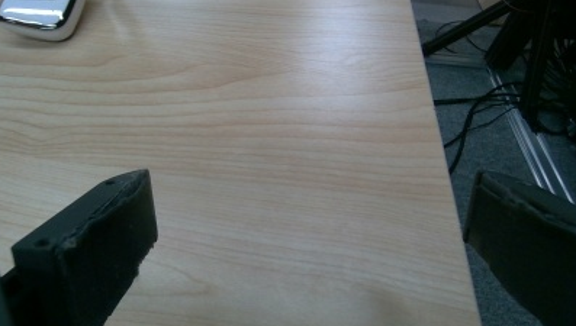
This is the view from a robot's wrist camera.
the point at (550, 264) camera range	6.6 cm
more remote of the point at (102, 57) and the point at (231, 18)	the point at (231, 18)
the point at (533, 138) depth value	108.3 cm
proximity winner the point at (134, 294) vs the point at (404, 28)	the point at (134, 294)
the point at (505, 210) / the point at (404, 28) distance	19.8 cm
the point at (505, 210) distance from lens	7.5 cm
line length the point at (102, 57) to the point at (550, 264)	24.0 cm
